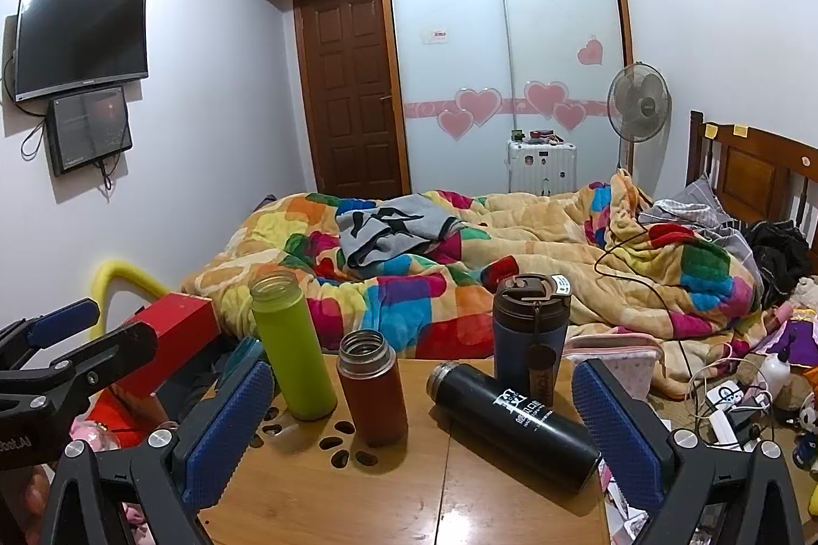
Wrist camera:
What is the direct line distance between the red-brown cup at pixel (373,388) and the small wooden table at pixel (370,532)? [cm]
Around 14.6cm.
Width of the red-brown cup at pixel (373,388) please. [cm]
Around 5.8cm.
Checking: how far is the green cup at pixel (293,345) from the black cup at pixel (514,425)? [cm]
Around 23.9cm.
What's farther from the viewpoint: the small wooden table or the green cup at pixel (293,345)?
The green cup.
